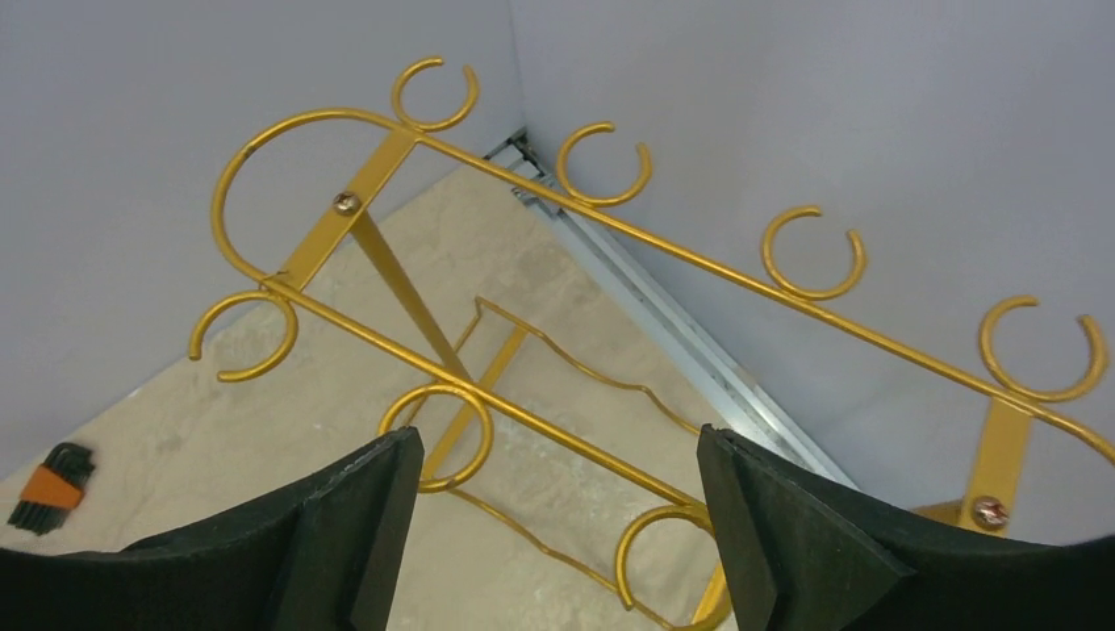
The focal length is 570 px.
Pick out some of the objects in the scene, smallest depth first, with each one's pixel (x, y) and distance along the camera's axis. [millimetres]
1. gold metal rack: [986, 505]; 162 mm
2. black and orange object: [55, 488]; 495 mm

